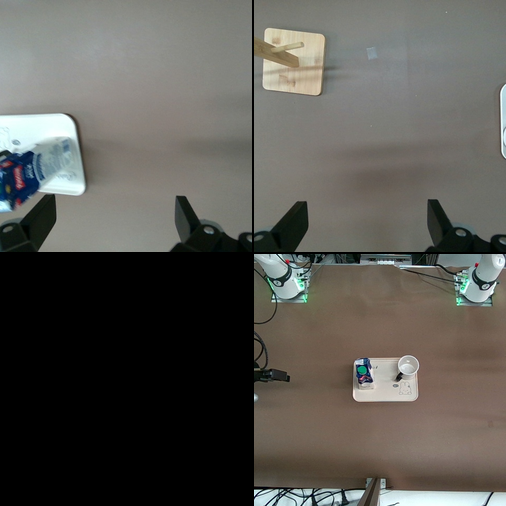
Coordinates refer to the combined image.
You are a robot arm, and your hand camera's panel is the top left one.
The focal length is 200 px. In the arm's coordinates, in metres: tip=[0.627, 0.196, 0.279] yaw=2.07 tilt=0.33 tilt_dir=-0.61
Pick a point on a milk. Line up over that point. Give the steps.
Milk: pixel (19, 176)
Going straight down, the gripper lands at: (163, 122)
Error right in the picture ≈ -0.241 m
Error up in the picture ≈ -0.082 m
Picture right, in the arm's axes = (cos(yaw), sin(yaw)) = (cos(2.07), sin(2.07)) = (-0.479, 0.878)
Picture up, in the arm's axes = (-sin(yaw), cos(yaw)) = (-0.878, -0.479)
Move = error right × picture right + error up × picture up = -0.241 × (-0.479, 0.878) + (-0.082) × (-0.878, -0.479) = (0.187, -0.172) m
Target = tip + move = (0.627, 0.196) + (0.187, -0.172) = (0.814, 0.024) m
Length of the move = √(0.187² + (-0.172)²) = 0.254 m
Lined up before moving (within 0.02 m)? 0.254 ≥ 0.02, so no
